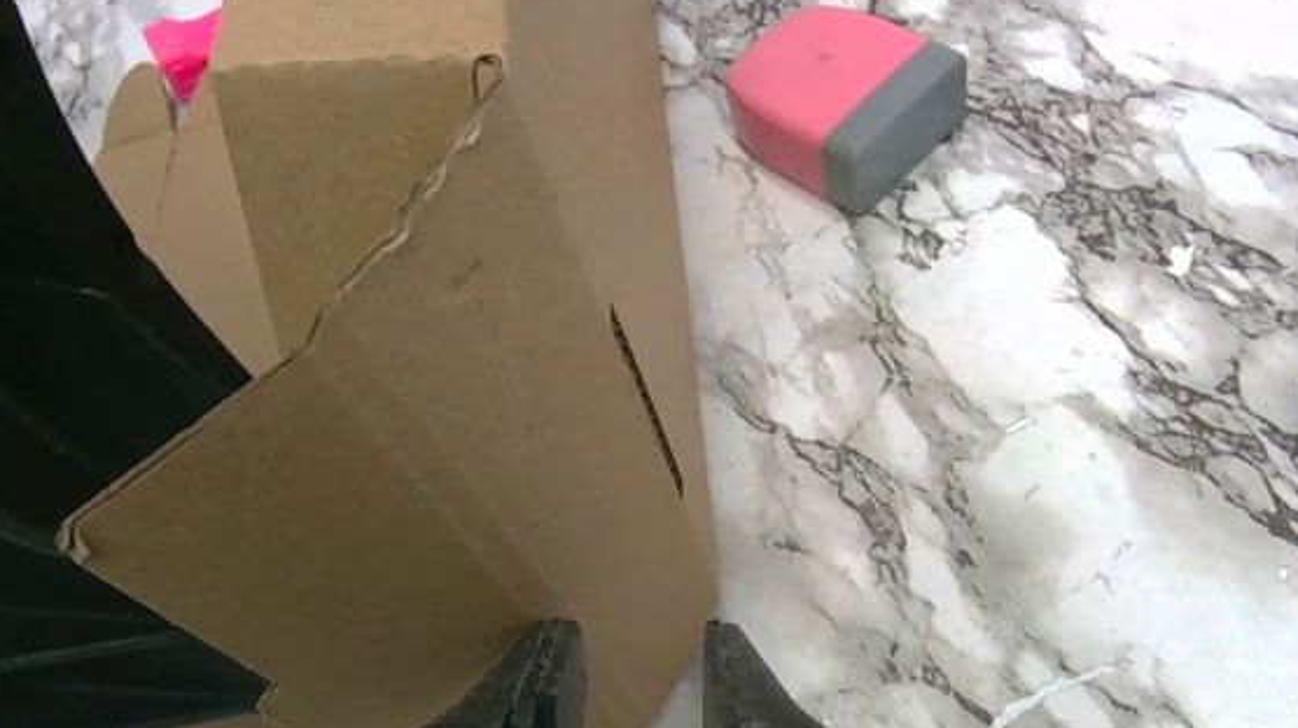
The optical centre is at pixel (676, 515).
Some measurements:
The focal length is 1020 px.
### How many m is the pink eraser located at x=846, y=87 from the camera along each axis? The axes are x right, y down, z forward; give signed x, y, z.
0.042, -0.104, 0.247

